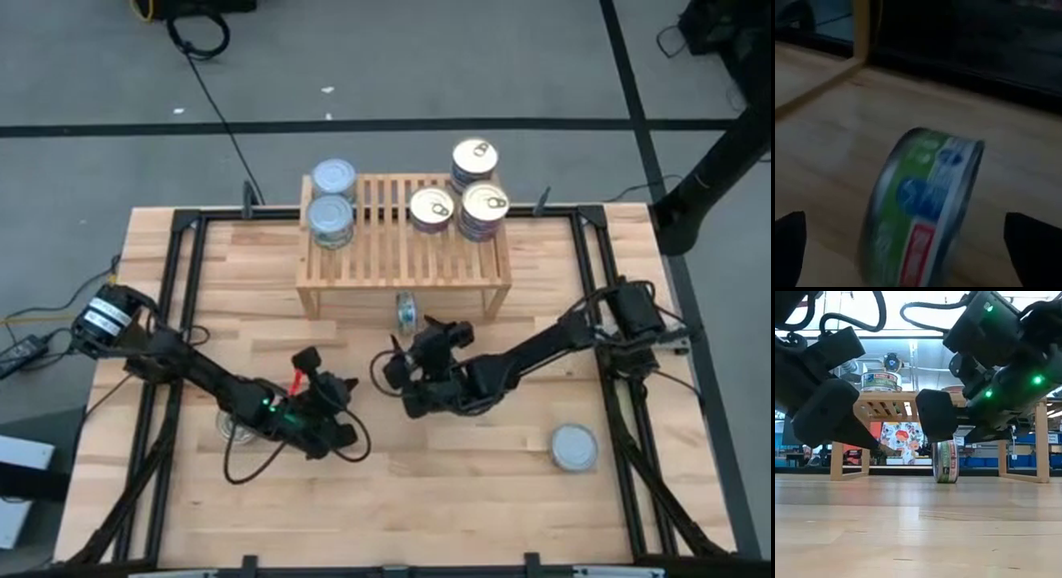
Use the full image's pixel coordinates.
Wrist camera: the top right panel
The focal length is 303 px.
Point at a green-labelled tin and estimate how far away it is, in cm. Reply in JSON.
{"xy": [918, 216], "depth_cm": 11.6}
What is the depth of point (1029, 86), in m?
0.343
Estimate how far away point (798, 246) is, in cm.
9.6
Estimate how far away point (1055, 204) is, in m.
0.223
